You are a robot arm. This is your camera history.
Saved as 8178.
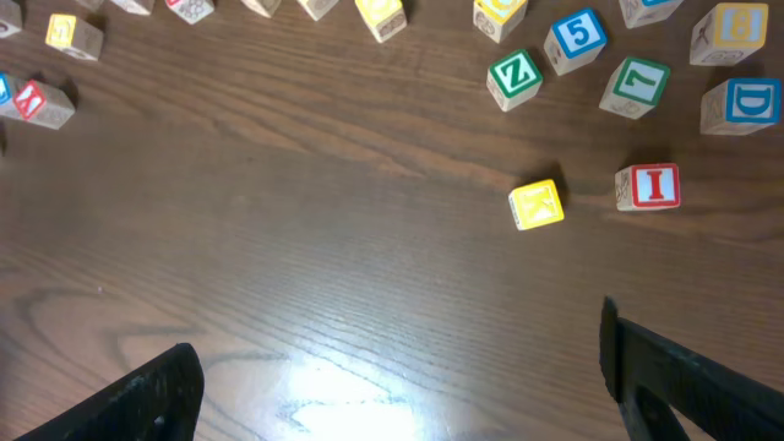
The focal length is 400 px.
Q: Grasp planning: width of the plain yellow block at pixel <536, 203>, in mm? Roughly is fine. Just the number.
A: 35
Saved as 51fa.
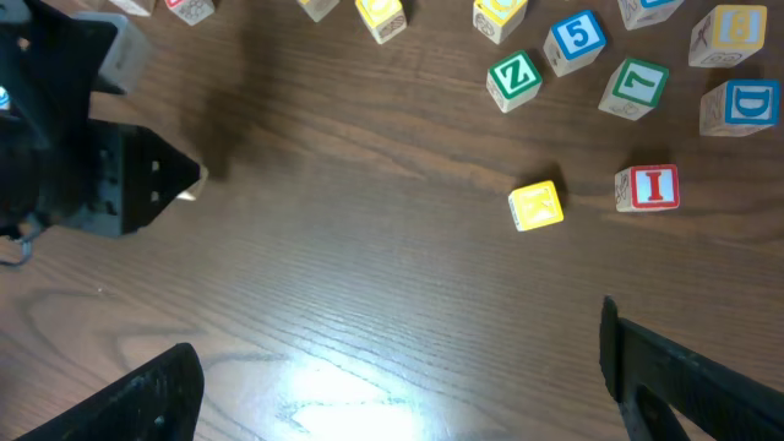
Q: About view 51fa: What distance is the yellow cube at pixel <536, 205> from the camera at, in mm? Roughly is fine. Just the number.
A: 287
